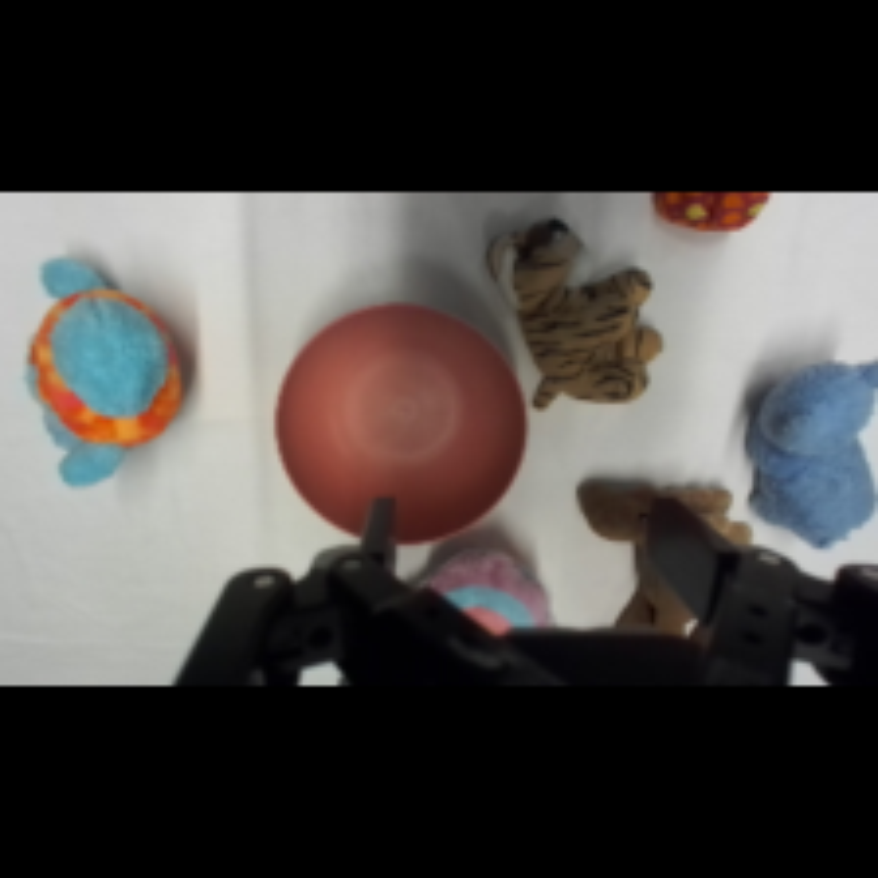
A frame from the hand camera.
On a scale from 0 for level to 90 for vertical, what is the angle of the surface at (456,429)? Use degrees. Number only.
15

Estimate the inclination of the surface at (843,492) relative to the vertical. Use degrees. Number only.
80

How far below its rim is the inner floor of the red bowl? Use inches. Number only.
2.0

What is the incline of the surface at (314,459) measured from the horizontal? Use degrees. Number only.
62

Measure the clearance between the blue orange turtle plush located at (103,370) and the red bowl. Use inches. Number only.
2.9

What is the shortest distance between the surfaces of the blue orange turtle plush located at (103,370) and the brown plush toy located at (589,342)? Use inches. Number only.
8.5

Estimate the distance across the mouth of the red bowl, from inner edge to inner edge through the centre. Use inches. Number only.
6.6

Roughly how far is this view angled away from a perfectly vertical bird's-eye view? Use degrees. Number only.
19

